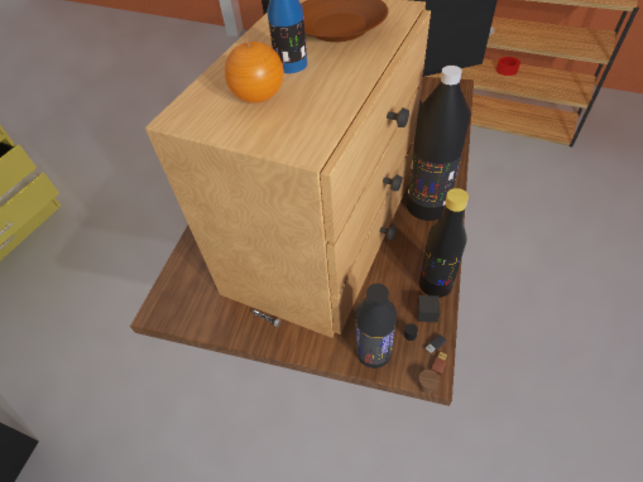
1. The spot at pixel column 420, row 308 is how far from the camera?
about 75.4 centimeters
2. Checking: how far is the spot at pixel column 336, row 298 from the bottle at column 375, row 327?
about 7.9 centimeters
3. What distance is there between the spot at pixel column 558, row 464 and the plate at column 342, row 15?
about 147.3 centimeters
4. From the camera, how far is the plate at column 342, row 15?
about 67.9 centimeters
5. What's the distance from my viewpoint to the spot at pixel column 276, row 290?
about 71.9 centimeters
